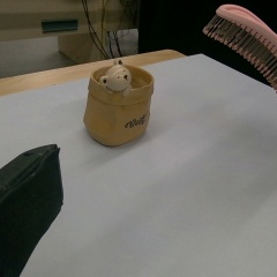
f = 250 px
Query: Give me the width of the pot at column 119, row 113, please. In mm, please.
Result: 73 millimeters
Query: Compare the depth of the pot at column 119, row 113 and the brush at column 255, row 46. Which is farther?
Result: the pot
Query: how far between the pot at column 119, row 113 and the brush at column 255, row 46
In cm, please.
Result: 15.5 centimeters
